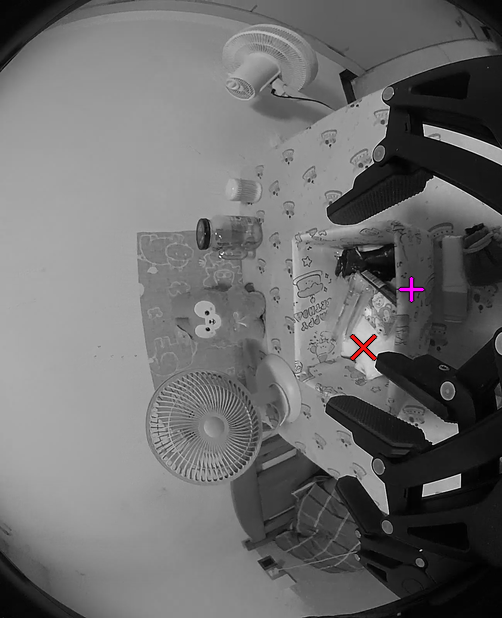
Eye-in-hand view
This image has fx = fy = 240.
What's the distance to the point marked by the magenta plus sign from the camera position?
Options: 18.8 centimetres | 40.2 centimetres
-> 18.8 centimetres
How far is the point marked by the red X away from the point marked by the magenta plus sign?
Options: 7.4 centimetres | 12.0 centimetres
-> 12.0 centimetres
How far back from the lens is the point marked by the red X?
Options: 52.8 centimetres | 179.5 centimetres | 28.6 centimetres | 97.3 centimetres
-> 28.6 centimetres
